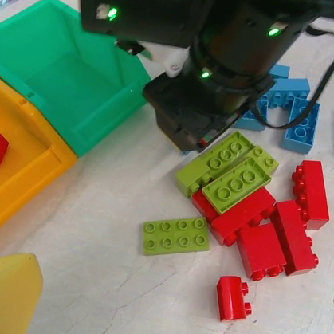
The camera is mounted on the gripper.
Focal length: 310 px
[request] how far forward must the claw go to be level with the flat lime brick at (x=176, y=235)
Report lengths in centimeters.
[reply] 17.1 cm
[request] Need the left-right offset of the flat lime brick at (x=176, y=235) wrt the fingertips. Report lengths in centimeters.
[reply] left: 1.7 cm
